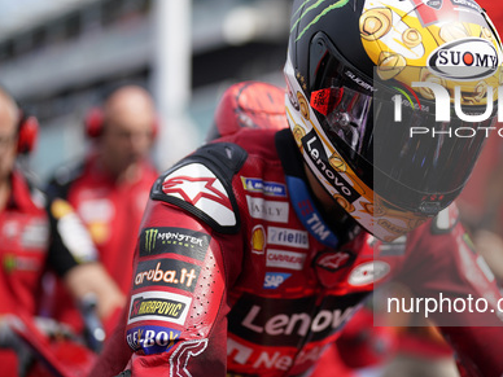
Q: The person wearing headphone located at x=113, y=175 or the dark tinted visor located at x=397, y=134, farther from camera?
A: the person wearing headphone
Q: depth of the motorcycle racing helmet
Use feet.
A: approx. 4.5 feet
